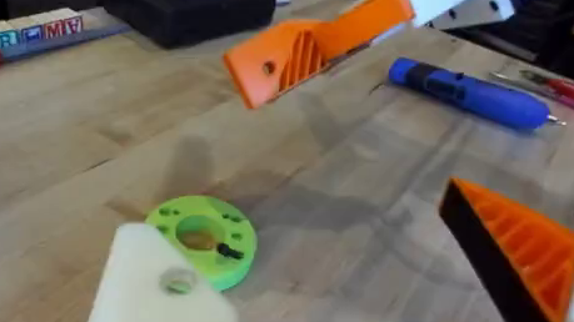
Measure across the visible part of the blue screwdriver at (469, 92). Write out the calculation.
True span ≈ 4.4 cm
Edge pixels: (465, 110), (474, 77)
Apparent span = √((474 - 465)² + (110 - 77)²) = 34 px
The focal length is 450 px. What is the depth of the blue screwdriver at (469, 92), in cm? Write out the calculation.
Depth = focal length · true span / apparent span = 450 · 4.4 / 34 = 58.2 cm
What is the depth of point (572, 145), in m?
0.593
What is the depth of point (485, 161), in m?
0.531
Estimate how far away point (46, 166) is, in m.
0.415
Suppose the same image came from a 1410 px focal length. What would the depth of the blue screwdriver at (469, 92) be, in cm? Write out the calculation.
Depth = focal length · true span / apparent span = 1410 · 4.4 / 34 = 182.5 cm
